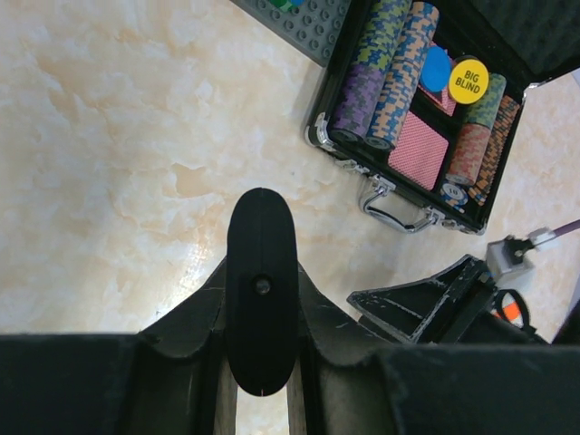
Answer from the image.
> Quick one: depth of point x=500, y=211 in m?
approximately 0.615 m
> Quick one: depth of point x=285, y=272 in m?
approximately 0.079 m
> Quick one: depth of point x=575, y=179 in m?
approximately 0.741 m
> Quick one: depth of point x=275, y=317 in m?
approximately 0.077 m
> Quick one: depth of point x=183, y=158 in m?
approximately 0.333 m
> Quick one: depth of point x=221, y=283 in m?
approximately 0.119 m
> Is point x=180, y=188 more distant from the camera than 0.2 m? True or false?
true
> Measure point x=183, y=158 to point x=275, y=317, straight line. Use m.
approximately 0.280 m
